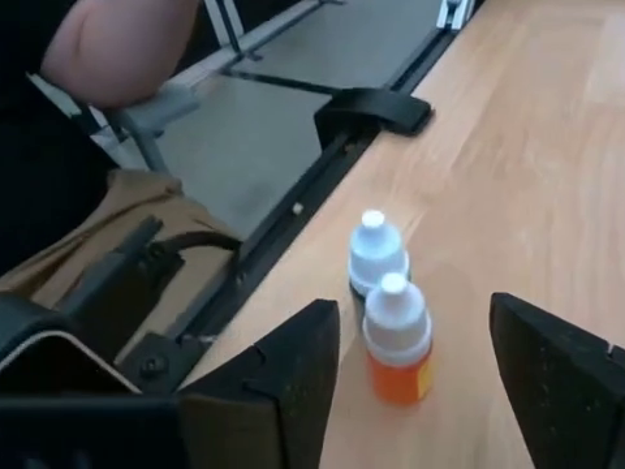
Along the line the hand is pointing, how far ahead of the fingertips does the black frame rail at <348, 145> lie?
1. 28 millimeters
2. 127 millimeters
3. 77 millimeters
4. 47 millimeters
2
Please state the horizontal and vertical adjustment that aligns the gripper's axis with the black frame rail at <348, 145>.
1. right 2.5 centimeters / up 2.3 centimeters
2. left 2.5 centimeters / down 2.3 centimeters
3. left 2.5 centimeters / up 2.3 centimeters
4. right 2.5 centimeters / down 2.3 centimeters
3
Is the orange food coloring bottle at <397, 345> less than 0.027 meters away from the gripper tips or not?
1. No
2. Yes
2
